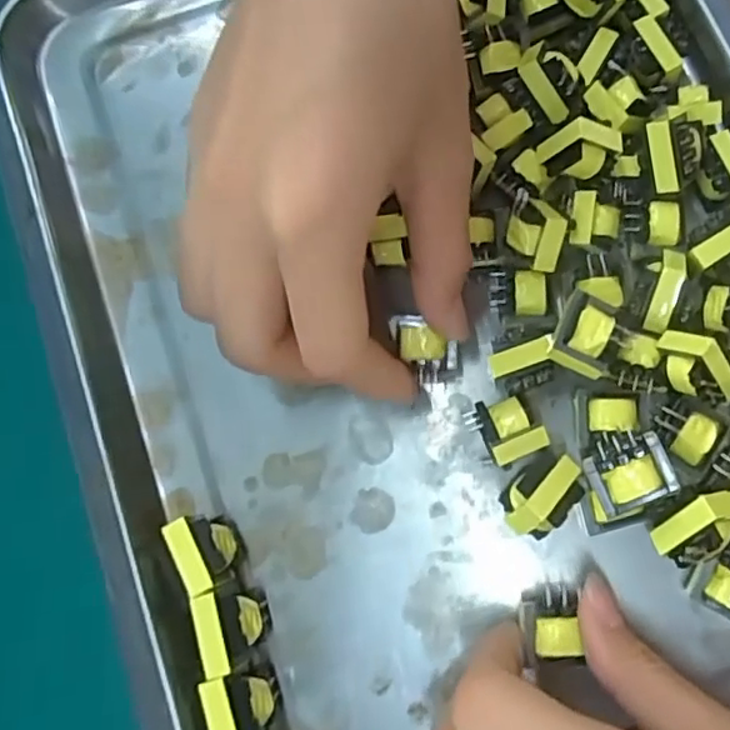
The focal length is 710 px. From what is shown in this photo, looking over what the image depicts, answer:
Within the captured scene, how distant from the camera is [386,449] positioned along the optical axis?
0.263m

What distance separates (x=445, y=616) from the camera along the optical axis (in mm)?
254

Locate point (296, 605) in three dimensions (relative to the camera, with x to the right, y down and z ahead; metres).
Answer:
(-0.021, 0.082, 0.264)

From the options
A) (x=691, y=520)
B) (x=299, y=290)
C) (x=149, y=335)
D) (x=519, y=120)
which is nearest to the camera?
(x=299, y=290)

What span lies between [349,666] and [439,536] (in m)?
0.052

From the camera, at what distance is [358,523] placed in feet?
0.865

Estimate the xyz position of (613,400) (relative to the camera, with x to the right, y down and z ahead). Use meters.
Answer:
(0.085, 0.012, 0.232)

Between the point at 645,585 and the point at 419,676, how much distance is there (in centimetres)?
8.4

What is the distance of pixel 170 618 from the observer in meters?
0.275

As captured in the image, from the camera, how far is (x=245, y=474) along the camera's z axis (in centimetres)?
27.5

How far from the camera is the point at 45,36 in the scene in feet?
1.001

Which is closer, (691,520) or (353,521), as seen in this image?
(691,520)

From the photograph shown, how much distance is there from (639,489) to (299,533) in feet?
0.397

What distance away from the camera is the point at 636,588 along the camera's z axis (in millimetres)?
245

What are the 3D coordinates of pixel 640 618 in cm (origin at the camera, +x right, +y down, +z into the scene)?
(9.6, 8.7, 24.2)

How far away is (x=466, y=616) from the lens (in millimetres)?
253

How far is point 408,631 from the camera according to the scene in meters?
0.256

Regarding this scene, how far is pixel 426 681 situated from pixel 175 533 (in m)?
0.097

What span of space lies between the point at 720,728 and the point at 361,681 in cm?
11.9

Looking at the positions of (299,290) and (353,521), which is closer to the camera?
(299,290)

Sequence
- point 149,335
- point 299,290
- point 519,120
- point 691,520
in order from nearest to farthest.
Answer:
1. point 299,290
2. point 691,520
3. point 519,120
4. point 149,335

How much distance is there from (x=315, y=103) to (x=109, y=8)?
0.180 m

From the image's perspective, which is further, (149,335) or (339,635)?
(149,335)
